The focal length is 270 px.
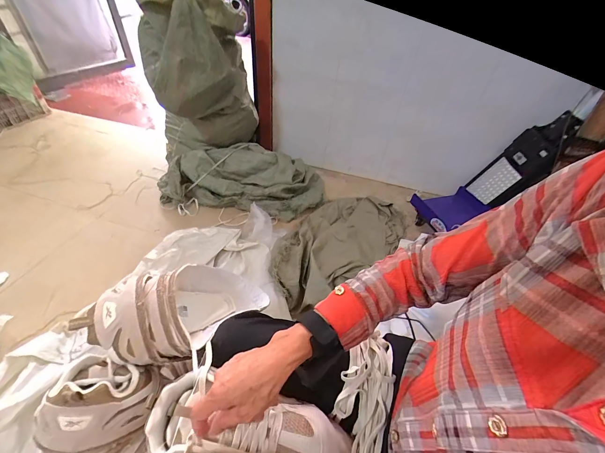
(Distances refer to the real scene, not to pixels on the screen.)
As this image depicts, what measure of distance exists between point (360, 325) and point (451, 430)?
0.448 ft

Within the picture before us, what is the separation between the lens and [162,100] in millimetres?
1029

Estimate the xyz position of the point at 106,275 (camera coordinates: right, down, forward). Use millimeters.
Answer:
(-716, 180, 976)

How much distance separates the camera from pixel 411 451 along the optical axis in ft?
0.91

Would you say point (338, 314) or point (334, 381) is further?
point (334, 381)

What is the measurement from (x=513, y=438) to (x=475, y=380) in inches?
1.47

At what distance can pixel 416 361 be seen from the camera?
0.38m

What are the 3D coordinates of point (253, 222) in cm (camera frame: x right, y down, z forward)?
(-21.2, -1.7, 115.0)

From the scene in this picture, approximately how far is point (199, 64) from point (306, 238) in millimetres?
774

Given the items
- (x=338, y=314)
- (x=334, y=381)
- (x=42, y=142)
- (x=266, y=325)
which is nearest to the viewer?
(x=338, y=314)

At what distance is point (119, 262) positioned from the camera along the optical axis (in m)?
1.00

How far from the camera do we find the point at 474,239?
27.1 cm

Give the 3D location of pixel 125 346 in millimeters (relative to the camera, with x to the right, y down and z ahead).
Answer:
(-257, 174, 389)

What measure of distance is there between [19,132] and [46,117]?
0.579 feet

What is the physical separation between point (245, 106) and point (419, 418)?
1.38 m

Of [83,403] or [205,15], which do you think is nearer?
[83,403]

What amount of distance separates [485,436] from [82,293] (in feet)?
3.86

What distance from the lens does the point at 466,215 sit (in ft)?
4.02

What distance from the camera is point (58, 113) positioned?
1.76 meters

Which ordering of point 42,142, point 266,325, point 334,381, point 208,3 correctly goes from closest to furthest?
point 334,381
point 266,325
point 208,3
point 42,142

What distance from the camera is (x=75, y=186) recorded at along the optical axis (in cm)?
125.5

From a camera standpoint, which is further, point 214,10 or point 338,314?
point 214,10

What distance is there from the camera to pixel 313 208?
1272 mm
